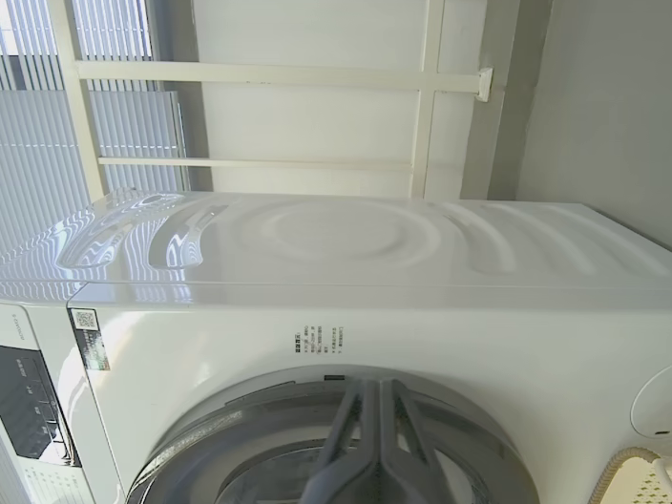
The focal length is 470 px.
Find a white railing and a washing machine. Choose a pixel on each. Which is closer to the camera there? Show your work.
White railing: pixel (422, 80), depth ≈ 106.1 cm
Washing machine: pixel (171, 331), depth ≈ 41.8 cm
Compare the depths: 41.8 < 106.1
Answer: washing machine
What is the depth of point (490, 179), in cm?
110.0
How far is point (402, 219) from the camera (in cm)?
64.0
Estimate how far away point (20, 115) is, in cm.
119.8
